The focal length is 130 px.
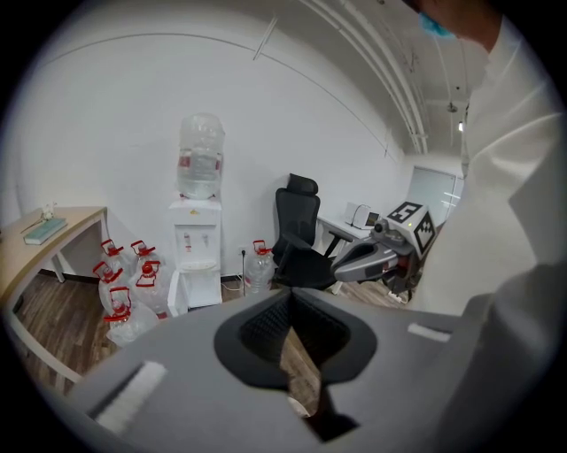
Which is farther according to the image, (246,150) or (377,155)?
(377,155)

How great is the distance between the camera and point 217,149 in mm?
665

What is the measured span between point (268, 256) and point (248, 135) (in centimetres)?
99.6

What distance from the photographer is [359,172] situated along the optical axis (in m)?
1.733

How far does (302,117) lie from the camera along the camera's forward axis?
106.5 centimetres

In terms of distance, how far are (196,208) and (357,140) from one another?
2024 mm

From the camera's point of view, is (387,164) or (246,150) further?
(387,164)

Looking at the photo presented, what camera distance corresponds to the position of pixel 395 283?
19.3 cm

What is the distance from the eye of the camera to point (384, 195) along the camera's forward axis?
94.27 inches

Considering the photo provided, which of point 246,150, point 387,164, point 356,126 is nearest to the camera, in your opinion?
point 246,150

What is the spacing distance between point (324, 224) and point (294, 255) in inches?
21.80

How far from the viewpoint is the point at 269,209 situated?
123.4 cm

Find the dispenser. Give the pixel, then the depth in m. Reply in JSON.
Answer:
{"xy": [196, 249], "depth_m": 0.756}

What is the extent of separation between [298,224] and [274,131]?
85.6 centimetres

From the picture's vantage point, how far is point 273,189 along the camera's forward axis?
1.185 meters

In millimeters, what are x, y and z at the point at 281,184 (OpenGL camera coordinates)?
(-47, 378, -1205)

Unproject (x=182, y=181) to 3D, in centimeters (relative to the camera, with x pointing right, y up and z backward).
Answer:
(-59.4, 24.7, -62.8)

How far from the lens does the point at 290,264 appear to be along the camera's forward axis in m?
1.082
